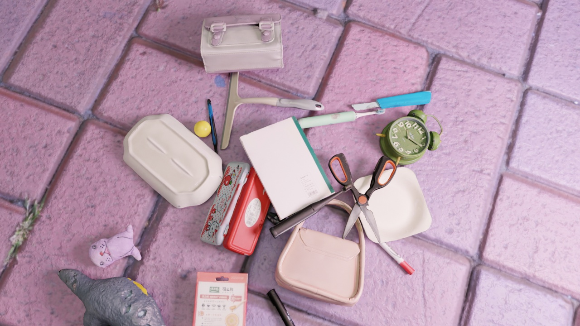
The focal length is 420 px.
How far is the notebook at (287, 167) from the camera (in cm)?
95.6
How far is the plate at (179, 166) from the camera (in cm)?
98.2
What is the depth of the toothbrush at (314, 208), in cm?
92.5
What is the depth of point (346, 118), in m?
1.023
